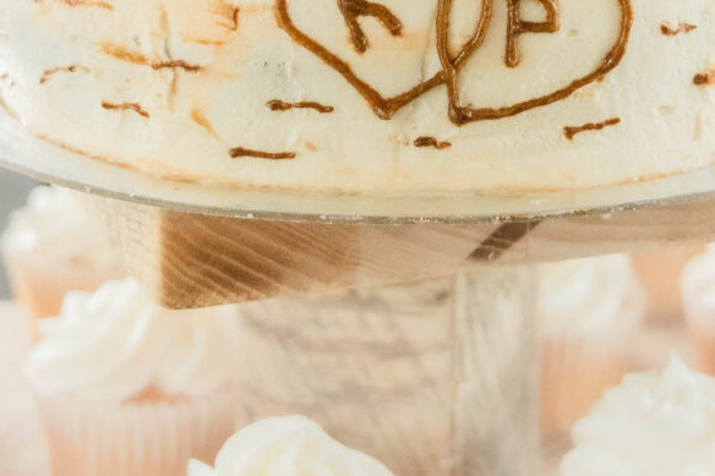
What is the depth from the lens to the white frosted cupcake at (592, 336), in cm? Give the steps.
Edges: (558, 261), (562, 440)
Physical size across the line of sight ≈ 5.5 cm
Apparent size = √((562 − 558)² + (440 − 261)²) = 179 px
Focal length ≈ 2530 px
Distance = focal length × physical size ÷ apparent size = 2530 × 5.5 ÷ 179 = 77.7 cm
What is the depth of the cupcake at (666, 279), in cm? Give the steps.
Edges: (667, 244), (667, 319)
Physical size across the line of sight ≈ 2.5 cm
Apparent size = 319 − 244 = 75 px
Distance = focal length × physical size ÷ apparent size = 2530 × 2.5 ÷ 75 = 84.3 cm
